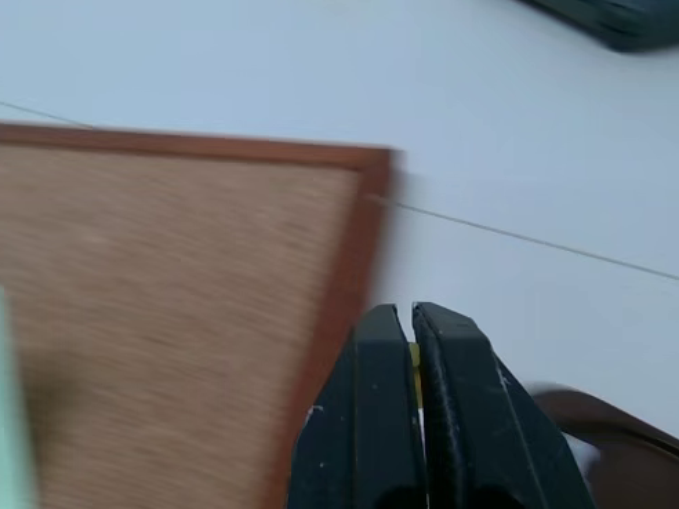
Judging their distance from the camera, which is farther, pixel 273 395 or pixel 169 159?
pixel 169 159

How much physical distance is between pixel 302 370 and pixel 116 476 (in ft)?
0.194

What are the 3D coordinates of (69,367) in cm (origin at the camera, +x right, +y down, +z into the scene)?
(-8.5, 3.6, 17.1)

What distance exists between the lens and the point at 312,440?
0.065 metres

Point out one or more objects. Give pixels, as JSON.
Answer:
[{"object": "yellow pushpin", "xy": [416, 356]}]

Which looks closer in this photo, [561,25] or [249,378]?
[249,378]

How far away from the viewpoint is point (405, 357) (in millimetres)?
75

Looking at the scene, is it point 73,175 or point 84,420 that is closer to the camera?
point 84,420

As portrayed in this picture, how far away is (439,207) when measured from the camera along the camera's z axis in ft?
0.786

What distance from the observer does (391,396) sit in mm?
68

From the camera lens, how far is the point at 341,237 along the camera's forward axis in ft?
0.699

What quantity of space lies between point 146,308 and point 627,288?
17.7 cm

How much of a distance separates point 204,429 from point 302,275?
0.067 meters

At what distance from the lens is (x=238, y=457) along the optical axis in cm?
14.8

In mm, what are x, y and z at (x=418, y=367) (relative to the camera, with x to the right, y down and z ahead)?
(13, 18, 87)

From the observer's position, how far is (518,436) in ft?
0.206

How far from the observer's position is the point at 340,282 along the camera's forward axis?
19.5 centimetres

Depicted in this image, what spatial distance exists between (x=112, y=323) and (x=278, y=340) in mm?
58
